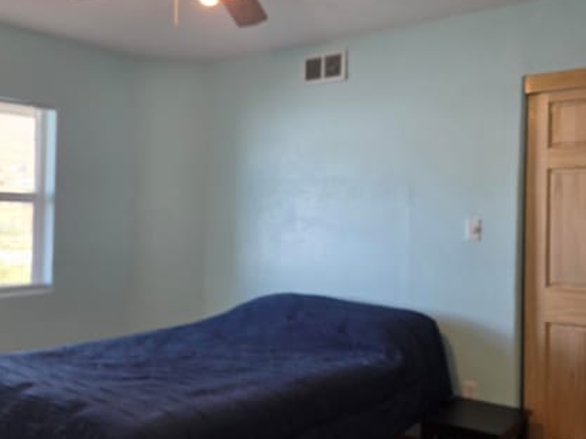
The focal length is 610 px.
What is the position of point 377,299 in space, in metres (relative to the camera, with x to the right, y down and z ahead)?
(0.50, 0.47, 3.58)

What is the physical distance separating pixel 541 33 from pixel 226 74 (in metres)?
2.20

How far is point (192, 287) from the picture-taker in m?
4.49

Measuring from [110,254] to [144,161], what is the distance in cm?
71

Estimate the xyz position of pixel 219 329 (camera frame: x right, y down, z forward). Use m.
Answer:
(-0.42, 0.63, 3.54)

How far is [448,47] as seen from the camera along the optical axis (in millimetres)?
3358

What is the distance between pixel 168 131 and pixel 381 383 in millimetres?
2550

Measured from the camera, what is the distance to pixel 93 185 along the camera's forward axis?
4212 mm

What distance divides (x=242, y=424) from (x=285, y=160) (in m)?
2.19

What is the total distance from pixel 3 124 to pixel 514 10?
10.1 ft

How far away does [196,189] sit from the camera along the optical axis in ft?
14.8

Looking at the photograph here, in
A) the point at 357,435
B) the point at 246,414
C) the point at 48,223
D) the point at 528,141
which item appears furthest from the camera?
the point at 48,223

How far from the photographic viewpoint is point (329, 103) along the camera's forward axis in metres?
3.84

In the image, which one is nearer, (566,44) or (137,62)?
(566,44)

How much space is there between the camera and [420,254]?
11.2 ft

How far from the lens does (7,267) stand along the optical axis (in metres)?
3.91

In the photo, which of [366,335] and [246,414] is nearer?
[246,414]

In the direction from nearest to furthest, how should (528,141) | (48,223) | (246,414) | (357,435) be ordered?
(246,414), (357,435), (528,141), (48,223)

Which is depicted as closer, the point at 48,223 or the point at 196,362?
the point at 196,362

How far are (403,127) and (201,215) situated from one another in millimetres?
1719

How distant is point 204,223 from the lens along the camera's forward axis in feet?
14.8

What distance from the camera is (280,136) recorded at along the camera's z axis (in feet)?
13.4

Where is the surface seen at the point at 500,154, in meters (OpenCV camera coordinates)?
(1.09, -0.34, 3.15)
